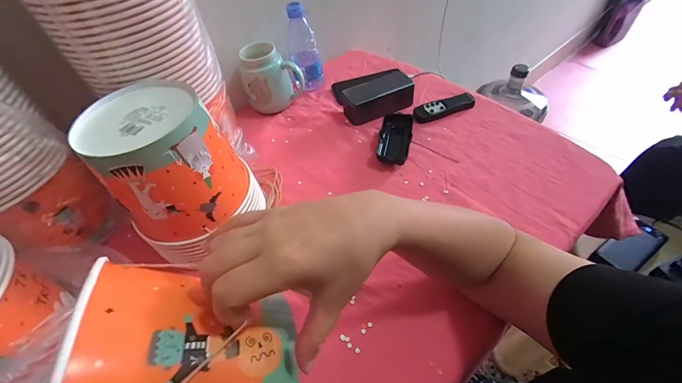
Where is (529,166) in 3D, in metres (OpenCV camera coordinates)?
(0.297, -0.040, 0.502)

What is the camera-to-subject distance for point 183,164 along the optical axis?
13.00 inches

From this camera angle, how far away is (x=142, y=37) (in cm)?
36.5

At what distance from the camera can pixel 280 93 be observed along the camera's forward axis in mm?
614

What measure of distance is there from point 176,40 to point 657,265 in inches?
38.71

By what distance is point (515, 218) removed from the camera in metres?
0.445

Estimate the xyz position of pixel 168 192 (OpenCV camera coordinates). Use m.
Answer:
(-0.182, 0.002, 0.336)

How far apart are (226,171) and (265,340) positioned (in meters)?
0.225

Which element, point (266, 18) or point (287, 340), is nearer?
point (287, 340)

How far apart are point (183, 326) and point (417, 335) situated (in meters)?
0.255

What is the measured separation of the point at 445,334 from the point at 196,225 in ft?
1.023

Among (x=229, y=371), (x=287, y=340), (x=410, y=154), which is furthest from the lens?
(x=410, y=154)

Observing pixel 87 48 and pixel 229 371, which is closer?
pixel 229 371

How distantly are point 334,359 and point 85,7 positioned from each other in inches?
17.63

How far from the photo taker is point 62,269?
0.378 m

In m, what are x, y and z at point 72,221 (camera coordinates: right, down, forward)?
(-0.364, 0.041, 0.431)

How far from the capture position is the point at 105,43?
1.143 ft

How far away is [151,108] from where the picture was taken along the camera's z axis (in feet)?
1.178

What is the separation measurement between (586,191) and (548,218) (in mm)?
98

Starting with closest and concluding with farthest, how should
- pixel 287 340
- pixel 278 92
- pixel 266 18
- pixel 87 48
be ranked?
pixel 287 340 → pixel 87 48 → pixel 278 92 → pixel 266 18

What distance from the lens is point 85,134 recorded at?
0.327 m

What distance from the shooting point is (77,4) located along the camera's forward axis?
1.039 ft

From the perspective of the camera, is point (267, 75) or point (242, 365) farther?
point (267, 75)
